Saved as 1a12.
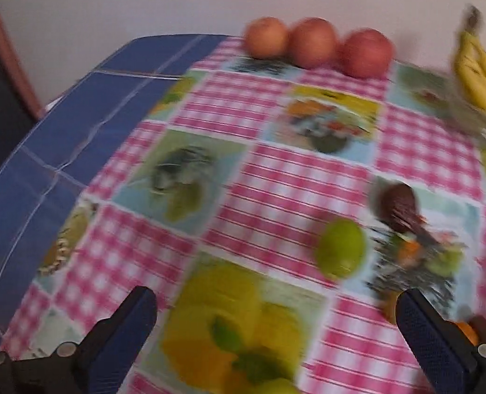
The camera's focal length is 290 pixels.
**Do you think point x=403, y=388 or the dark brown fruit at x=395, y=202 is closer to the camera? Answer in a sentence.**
It looks like point x=403, y=388 is nearer.

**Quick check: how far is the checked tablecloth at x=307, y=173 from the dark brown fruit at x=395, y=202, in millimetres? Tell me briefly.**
91 mm

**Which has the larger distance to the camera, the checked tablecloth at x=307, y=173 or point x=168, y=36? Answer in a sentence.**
That would be point x=168, y=36.

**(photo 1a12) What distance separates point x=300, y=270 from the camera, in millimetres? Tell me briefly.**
219 mm.

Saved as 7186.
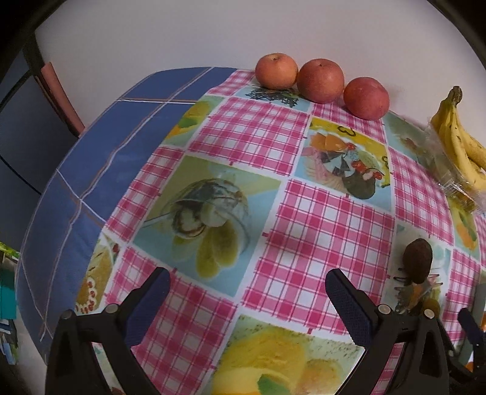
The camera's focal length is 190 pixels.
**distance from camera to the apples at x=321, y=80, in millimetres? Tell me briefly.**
Approximately 202 mm.

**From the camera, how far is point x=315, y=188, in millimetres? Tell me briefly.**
172 mm, roughly.

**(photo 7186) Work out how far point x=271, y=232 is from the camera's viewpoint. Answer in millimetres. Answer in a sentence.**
It's about 158 mm away.

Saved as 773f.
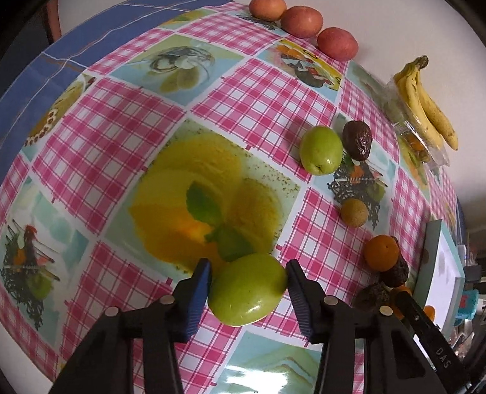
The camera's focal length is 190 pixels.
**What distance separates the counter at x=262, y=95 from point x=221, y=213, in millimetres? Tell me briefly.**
131 mm

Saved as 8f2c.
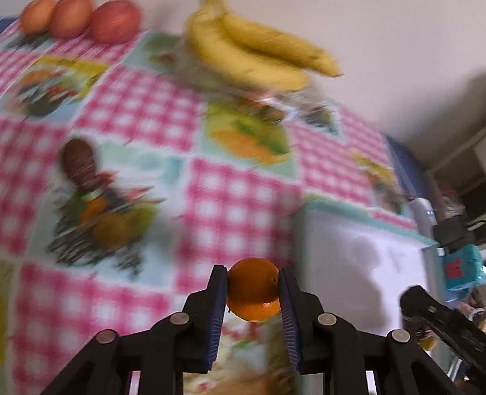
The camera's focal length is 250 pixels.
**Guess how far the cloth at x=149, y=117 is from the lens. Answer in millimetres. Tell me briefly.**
Around 225 mm.

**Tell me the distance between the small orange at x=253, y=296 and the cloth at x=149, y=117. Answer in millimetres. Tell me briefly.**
Around 196 mm.

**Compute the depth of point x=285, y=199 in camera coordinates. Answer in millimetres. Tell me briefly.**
Roughly 247 mm from the viewpoint.

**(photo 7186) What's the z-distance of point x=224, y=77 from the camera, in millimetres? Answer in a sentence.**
I'd say 293 mm.

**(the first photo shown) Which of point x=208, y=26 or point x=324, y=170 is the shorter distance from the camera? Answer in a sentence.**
Point x=324, y=170 is closer to the camera.

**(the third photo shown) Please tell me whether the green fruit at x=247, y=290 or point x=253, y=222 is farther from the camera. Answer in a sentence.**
It's point x=253, y=222.

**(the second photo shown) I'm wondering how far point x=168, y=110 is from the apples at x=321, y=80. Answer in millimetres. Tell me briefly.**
Roughly 242 mm in a straight line.

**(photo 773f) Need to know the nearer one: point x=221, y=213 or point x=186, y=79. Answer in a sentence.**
It's point x=221, y=213.

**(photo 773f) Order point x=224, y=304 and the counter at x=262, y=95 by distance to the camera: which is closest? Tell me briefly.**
Point x=224, y=304, I think.

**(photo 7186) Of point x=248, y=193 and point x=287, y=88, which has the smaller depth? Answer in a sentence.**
Point x=248, y=193 is closer to the camera.

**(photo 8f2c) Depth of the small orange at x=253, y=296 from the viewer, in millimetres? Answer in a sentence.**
Its depth is about 113 mm.

